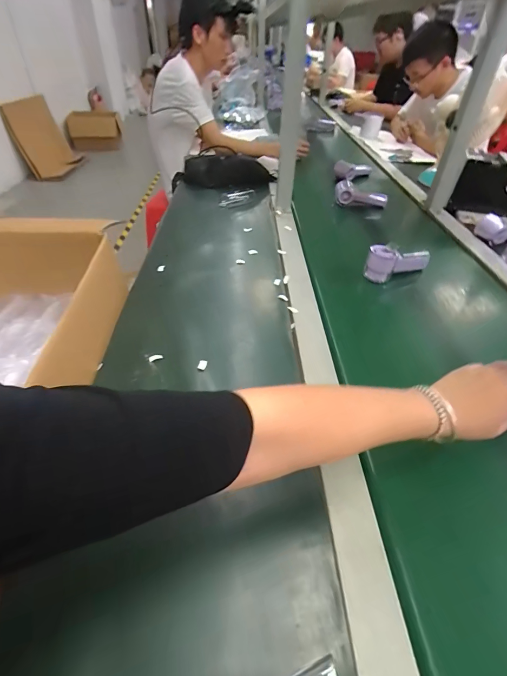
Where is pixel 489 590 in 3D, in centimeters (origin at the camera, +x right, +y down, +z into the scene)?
(30.8, 33.0, 44.2)

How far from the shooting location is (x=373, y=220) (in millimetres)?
1053

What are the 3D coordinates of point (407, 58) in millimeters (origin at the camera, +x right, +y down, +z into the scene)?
(649, -1176, 1437)

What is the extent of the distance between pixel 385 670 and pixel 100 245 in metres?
0.676

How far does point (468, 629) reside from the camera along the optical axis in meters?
0.428

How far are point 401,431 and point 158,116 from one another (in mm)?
1502

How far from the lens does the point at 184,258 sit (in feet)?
2.535

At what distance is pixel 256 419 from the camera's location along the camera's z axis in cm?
25.1

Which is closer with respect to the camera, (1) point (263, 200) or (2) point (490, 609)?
(2) point (490, 609)

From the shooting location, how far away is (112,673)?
282mm

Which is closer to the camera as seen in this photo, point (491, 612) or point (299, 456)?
point (299, 456)

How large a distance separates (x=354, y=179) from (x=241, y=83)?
4.219ft

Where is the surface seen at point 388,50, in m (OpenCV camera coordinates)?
(0.807, -1.724, 2.047)

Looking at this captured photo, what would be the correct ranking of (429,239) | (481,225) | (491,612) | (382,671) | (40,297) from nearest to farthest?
(382,671)
(491,612)
(40,297)
(481,225)
(429,239)

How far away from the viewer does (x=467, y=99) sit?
32.81 inches

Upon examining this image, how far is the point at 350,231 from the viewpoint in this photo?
109.8 centimetres

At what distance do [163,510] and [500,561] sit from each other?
48.0 centimetres

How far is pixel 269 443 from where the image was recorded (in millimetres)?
256

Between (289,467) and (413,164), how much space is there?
1.473 meters

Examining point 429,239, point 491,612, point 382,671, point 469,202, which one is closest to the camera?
point 382,671

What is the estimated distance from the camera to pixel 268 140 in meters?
1.425

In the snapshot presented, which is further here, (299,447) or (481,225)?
(481,225)

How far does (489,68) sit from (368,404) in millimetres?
918
